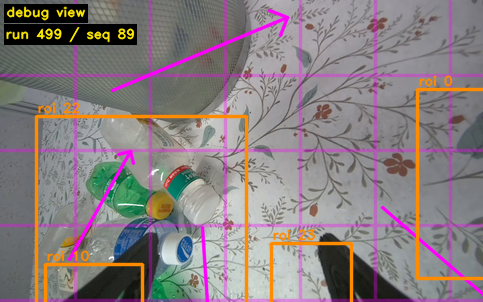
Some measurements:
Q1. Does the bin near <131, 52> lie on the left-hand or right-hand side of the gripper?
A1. left

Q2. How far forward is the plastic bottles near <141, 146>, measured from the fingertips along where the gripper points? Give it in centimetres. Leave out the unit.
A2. 12.9

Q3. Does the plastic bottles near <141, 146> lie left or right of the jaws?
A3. left

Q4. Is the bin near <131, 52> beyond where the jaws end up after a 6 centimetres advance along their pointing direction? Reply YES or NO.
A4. YES

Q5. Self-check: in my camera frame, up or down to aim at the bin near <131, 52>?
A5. up

